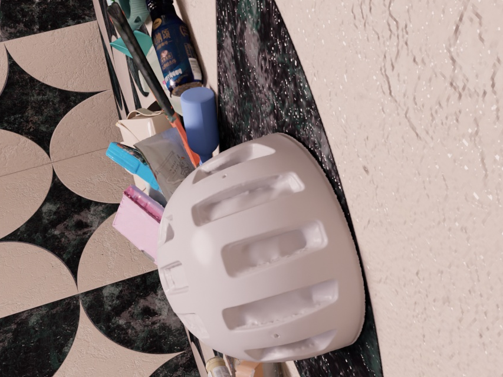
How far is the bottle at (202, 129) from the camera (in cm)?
78.7
